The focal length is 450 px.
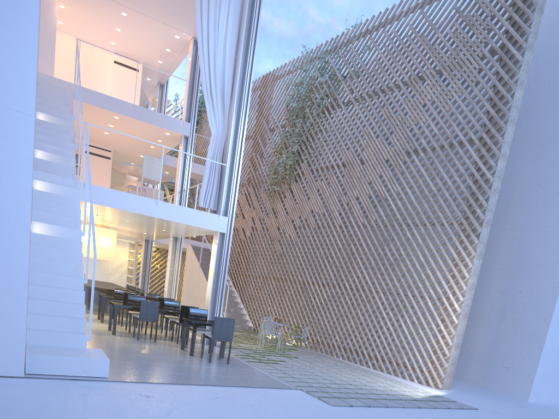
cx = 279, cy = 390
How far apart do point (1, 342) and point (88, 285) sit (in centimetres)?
408

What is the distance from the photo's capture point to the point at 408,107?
4986 mm

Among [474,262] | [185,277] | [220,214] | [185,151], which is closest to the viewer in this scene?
[474,262]

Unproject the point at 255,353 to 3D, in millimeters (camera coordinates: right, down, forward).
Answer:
(-272, -412, 5038)

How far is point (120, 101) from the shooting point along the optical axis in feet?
18.5

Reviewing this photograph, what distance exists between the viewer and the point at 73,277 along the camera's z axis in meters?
3.36

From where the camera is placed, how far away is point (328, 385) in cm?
386

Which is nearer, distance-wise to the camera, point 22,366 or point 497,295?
point 22,366

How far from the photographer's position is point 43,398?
230 cm

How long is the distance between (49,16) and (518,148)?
568 cm

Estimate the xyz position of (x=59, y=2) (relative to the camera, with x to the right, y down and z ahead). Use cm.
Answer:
(-272, -479, 555)

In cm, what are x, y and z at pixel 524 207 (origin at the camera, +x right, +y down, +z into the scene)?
(271, -202, 496)

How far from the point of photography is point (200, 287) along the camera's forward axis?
7987 millimetres

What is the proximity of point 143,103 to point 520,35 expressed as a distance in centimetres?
682

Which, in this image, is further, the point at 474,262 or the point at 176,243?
the point at 176,243

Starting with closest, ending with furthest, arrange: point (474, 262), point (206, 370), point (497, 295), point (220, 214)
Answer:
point (206, 370) < point (474, 262) < point (220, 214) < point (497, 295)

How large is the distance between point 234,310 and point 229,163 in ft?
10.3

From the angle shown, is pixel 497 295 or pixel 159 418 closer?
pixel 159 418

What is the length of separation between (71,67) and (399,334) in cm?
602

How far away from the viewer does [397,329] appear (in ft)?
16.7

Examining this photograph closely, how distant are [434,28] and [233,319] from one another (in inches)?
151

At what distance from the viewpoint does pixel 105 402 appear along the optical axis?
2396mm

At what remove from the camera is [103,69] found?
21.6 ft
